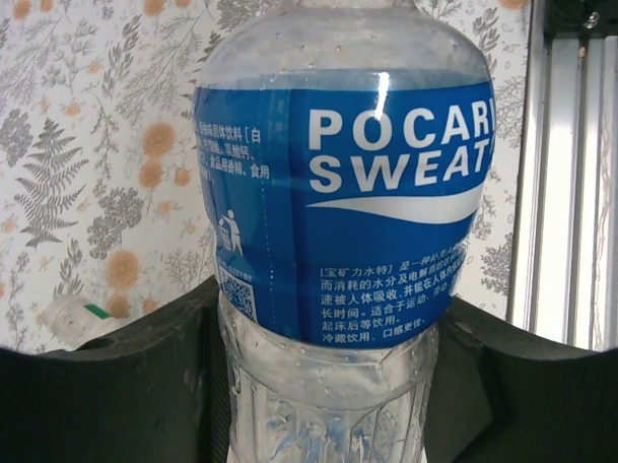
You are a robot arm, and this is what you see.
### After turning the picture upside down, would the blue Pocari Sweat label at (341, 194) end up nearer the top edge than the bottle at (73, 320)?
No.

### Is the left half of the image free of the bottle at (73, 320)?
No.

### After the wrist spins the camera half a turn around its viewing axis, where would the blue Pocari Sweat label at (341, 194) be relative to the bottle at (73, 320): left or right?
Left.

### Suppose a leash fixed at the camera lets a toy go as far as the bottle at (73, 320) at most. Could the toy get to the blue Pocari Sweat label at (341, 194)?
Yes.

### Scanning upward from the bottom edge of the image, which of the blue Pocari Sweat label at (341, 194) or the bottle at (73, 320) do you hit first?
The bottle.

